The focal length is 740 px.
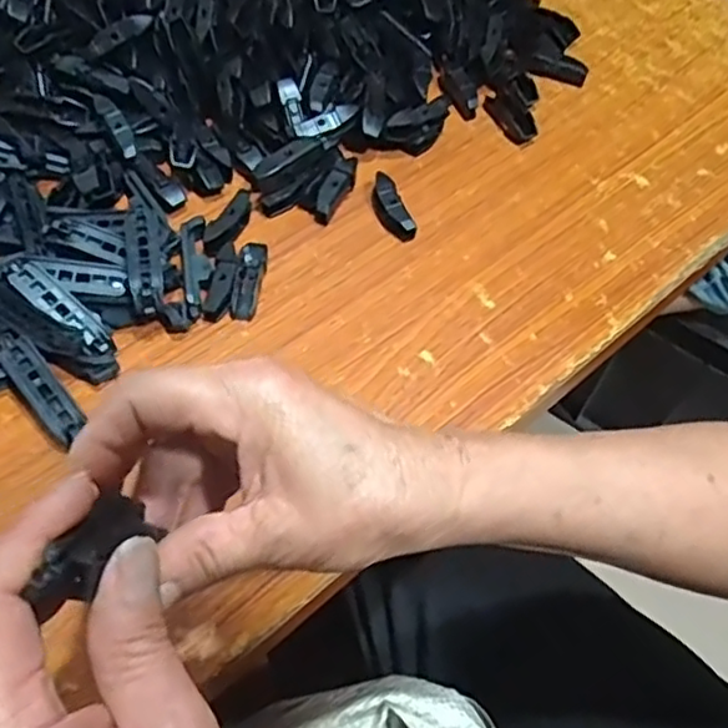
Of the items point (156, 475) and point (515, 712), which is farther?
point (515, 712)

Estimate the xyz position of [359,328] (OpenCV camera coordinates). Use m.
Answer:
(-0.003, -0.021, 0.447)

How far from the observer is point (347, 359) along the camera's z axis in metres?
0.435

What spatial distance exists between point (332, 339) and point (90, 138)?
0.727 ft

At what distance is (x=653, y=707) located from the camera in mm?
427

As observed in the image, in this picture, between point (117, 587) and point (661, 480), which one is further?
point (661, 480)

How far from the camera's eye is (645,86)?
0.572 meters

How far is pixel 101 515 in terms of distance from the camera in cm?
24.8

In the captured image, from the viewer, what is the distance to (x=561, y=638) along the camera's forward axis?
45.6cm

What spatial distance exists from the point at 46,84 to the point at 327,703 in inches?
17.26

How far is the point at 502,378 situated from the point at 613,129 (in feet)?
0.780

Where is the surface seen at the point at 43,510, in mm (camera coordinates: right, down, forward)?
(-93, 42, 215)

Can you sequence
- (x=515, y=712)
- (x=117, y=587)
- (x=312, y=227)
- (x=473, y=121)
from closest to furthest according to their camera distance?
(x=117, y=587)
(x=515, y=712)
(x=312, y=227)
(x=473, y=121)

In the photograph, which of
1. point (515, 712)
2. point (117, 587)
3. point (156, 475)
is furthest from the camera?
point (515, 712)

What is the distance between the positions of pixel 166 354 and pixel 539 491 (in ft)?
0.804

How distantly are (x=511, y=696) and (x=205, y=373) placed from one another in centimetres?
30.9

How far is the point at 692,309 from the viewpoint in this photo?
76.6 cm

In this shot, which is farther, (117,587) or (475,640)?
(475,640)

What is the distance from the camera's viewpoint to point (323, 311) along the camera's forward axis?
1.487 feet

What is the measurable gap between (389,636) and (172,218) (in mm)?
304

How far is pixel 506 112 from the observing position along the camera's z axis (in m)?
0.536

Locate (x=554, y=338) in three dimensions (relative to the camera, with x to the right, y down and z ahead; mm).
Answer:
(114, -15, 446)

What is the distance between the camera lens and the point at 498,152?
20.83 inches
